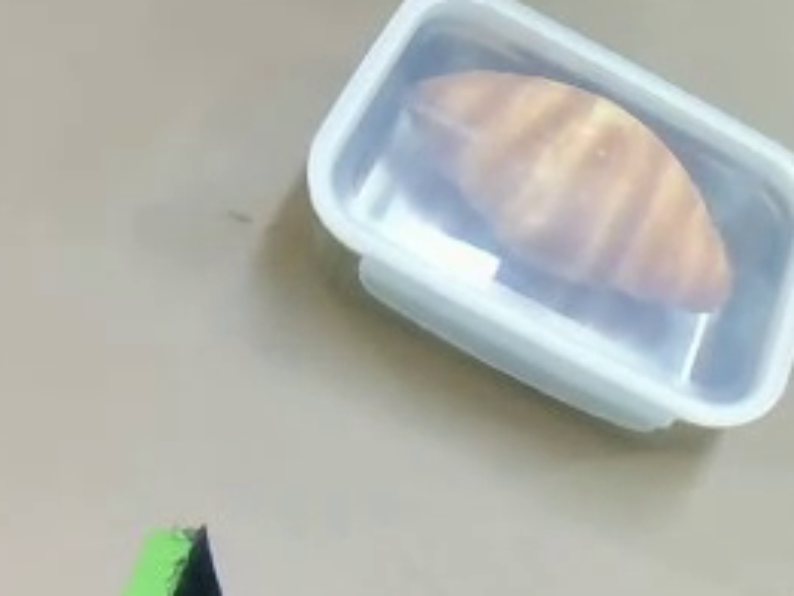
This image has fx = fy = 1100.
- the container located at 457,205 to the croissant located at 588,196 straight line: 5.0 centimetres.
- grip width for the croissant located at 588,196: 7.0 centimetres.
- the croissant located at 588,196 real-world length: 14.0 centimetres.
